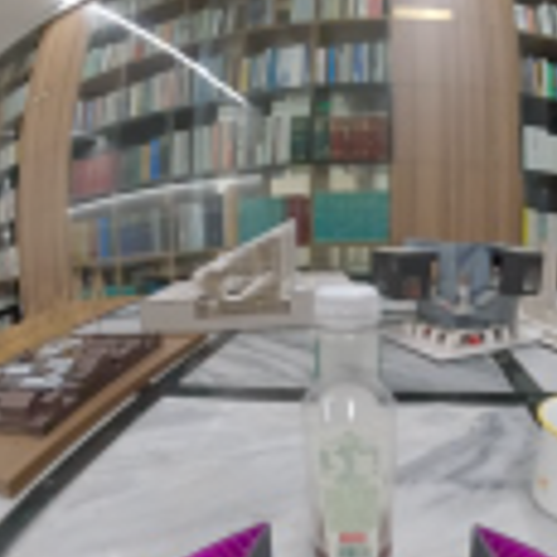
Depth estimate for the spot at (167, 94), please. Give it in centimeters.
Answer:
260
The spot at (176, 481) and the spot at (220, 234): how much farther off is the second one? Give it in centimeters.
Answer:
222
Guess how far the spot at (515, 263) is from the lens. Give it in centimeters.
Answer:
73
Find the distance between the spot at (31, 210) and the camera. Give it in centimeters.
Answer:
297
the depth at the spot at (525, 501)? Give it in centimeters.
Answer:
30
